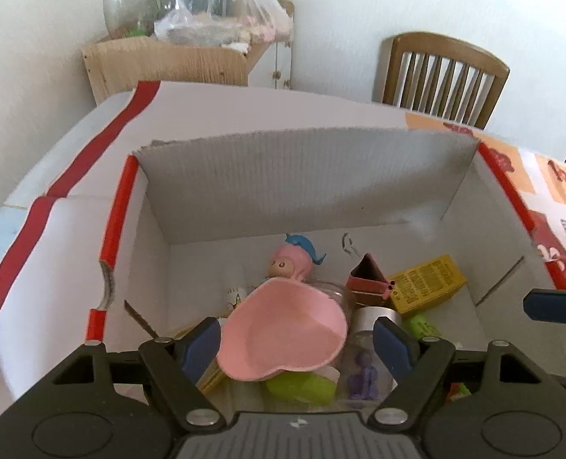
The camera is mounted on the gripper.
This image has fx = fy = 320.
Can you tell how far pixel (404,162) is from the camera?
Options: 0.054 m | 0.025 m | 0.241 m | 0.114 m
0.241 m
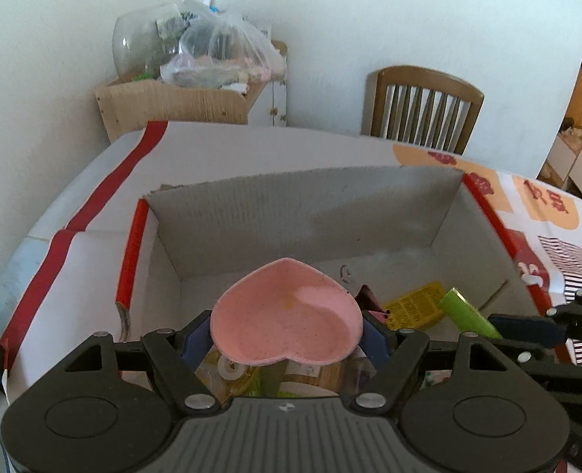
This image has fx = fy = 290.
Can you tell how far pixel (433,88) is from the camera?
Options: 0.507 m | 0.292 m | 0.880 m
0.880 m
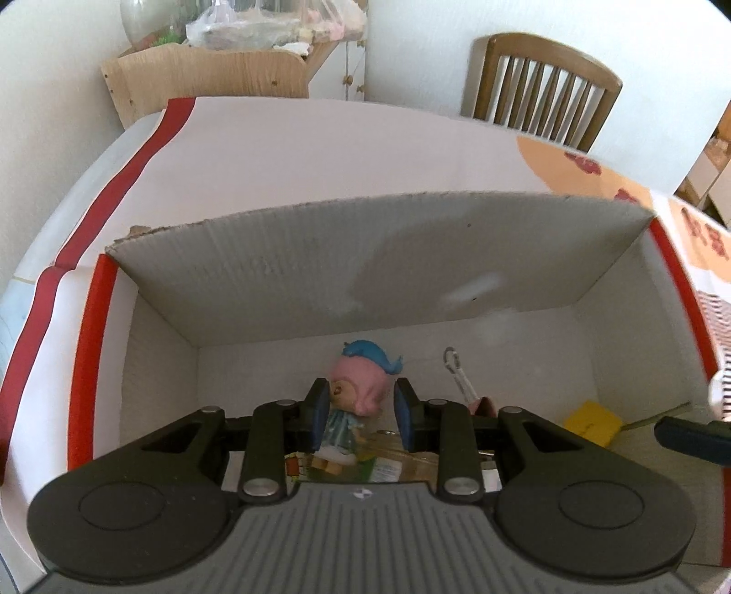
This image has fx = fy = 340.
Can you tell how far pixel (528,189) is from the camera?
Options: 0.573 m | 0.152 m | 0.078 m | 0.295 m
0.295 m
